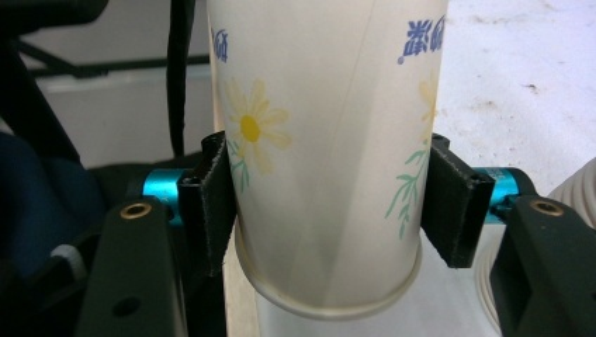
Prompt: For this image, determine the depth of the cup at pixel [324, 141]. Answer in a sentence.
Response: The cup at pixel [324, 141] lies at roughly 72 mm from the camera.

Prompt: distance from camera to the point at [547, 14]? Answer in a sentence.
Response: In camera coordinates, the point at [547, 14] has a depth of 347 mm.

Prompt: What distance is the point at [304, 252] from the camera at? Answer in a sentence.
Response: The point at [304, 252] lies at roughly 83 mm from the camera.

